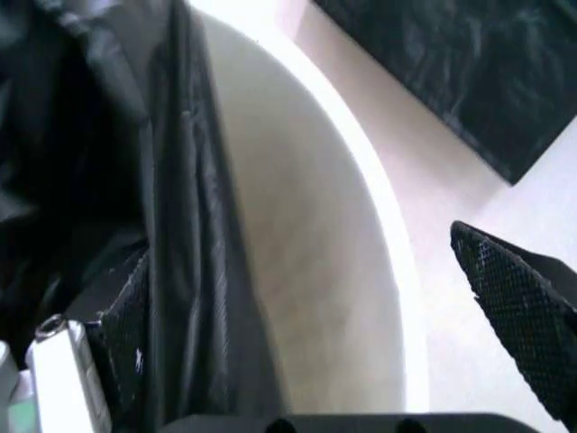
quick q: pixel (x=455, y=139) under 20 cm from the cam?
no

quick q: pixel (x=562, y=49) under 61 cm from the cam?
yes

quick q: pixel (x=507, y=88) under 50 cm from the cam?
yes

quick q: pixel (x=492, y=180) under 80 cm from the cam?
yes

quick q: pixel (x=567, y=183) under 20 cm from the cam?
no

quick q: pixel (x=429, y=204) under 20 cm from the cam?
no

